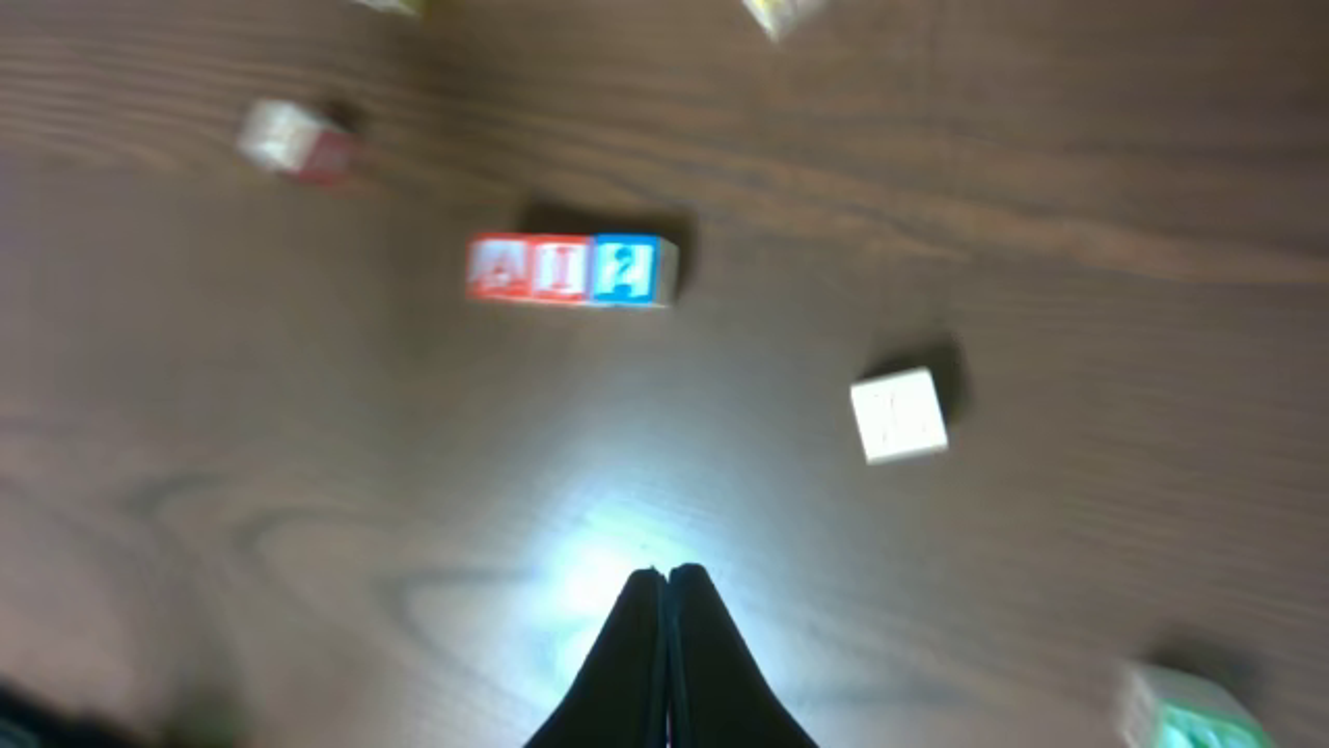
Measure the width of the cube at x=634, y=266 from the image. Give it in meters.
0.037 meters
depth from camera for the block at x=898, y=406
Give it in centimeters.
25.5 centimeters
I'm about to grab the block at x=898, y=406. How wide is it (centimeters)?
3.0 centimeters
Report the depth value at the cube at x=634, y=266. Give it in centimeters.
28.5 centimeters
